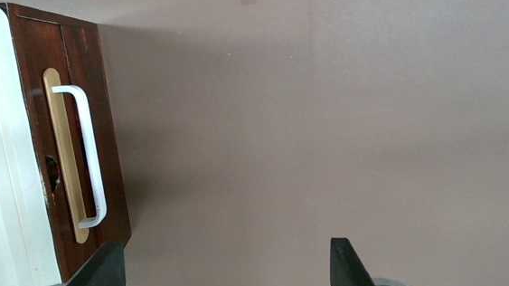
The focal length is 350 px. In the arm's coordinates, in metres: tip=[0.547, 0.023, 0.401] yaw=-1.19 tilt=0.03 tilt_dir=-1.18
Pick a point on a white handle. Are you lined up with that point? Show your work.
White handle: pixel (74, 90)
Where the gripper would land: (235, 107)
Offset right in the picture ~ -0.177 m
Offset up in the picture ~ 0.044 m
Picture right, in the arm's axes = (cos(yaw), sin(yaw)) = (cos(-1.19), sin(-1.19)) = (0.372, -0.928)
Picture up, in the arm's axes = (-sin(yaw), cos(yaw)) = (0.928, 0.372)
Move = offset right * picture right + offset up * picture up = -0.177 * (0.372, -0.928) + 0.044 * (0.928, 0.372) = (-0.025, 0.181) m
Target = tip + move = (0.547, 0.023) + (-0.025, 0.181) = (0.522, 0.204) m
Distance to move = sqrt((-0.025)**2 + 0.181**2) = 0.183 m
Lined up (within 0.02 m)? 0.183 >= 0.02, so no
